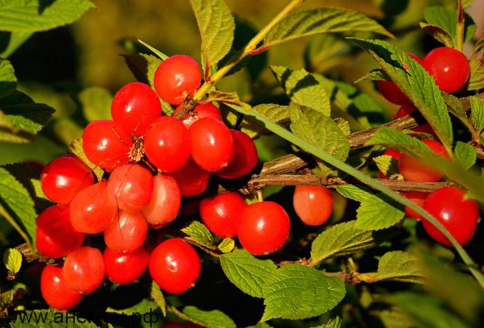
What distance is the green leaf located at <320, 25> from the camera at?
(1) 18.0 cm
(2) 8.7 cm

1

Which of the spot at pixel <227, 195> and the spot at pixel <406, 241> is at the greater distance from the camera?
(1) the spot at pixel <227, 195>
(2) the spot at pixel <406, 241>

2

So how far away from us is the ripe cherry located at <451, 215> in this picture?
(1) 10.3 cm
(2) 34.2 cm
(3) 18.7 cm

3

What's the camera's distance to the spot at pixel <286, 172>?
(1) 43.3 cm
(2) 20.7 cm
(3) 9.9 cm
(4) 90.5 cm

2

How far from the camera would you say the spot at pixel <317, 194> is?
(1) 40.1 cm
(2) 20.9 cm
(3) 10.9 cm

2

